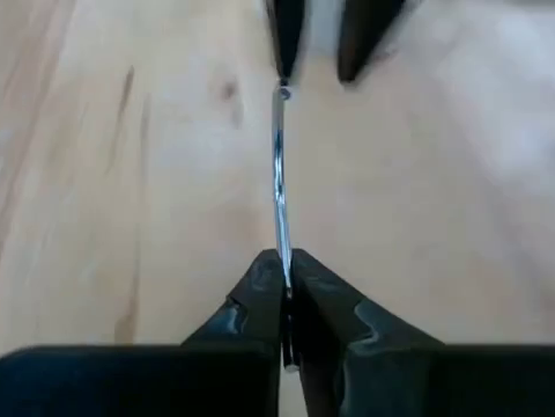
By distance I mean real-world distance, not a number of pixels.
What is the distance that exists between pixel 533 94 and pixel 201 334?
30.2 cm

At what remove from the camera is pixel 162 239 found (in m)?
0.13

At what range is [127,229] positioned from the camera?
0.13 meters

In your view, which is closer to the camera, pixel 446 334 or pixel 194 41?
pixel 446 334

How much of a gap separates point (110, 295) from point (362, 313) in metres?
0.08

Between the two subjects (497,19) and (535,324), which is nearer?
(535,324)

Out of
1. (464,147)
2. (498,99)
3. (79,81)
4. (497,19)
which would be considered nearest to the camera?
(79,81)

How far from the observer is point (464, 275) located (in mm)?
162

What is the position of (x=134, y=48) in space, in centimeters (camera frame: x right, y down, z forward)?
(-7.7, -8.6, 19.3)

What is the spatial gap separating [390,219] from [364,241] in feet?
0.06

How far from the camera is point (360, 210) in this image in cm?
16.8

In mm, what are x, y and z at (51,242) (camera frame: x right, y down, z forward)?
(-77, 12, 121)

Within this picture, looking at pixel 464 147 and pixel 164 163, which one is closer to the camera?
pixel 164 163

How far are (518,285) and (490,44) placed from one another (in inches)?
8.75

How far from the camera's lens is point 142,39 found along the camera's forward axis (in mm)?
199

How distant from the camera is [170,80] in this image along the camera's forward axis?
185 mm

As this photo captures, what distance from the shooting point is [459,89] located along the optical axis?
0.830ft

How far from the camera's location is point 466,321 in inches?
5.88

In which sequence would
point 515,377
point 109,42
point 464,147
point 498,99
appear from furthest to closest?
point 498,99 > point 464,147 > point 109,42 > point 515,377

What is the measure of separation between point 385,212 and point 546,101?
186 millimetres

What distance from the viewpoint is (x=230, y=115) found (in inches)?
7.14

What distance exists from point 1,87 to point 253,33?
0.466ft

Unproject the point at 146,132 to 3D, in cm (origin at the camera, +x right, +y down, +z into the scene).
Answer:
(-5.8, -3.4, 16.1)
